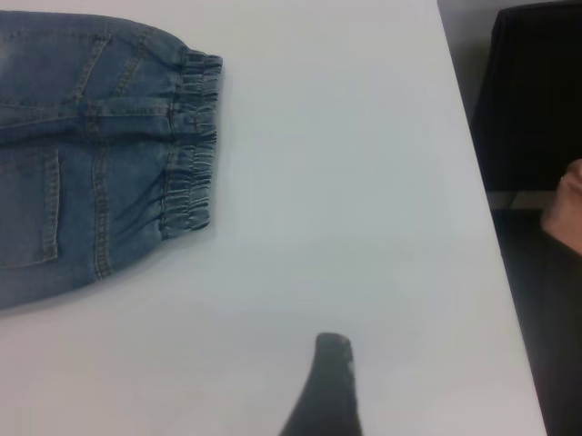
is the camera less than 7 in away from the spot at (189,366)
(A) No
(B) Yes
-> A
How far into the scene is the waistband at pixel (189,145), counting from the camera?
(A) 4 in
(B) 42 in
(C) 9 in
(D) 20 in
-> D
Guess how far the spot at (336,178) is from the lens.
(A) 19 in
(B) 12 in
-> A
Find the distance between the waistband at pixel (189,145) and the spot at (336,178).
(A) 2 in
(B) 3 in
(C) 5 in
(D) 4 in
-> C
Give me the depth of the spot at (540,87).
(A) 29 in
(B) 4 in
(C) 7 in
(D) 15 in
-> A
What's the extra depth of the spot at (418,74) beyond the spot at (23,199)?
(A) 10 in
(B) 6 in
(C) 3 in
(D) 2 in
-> C
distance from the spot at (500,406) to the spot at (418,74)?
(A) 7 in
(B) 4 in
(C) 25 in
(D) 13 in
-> D
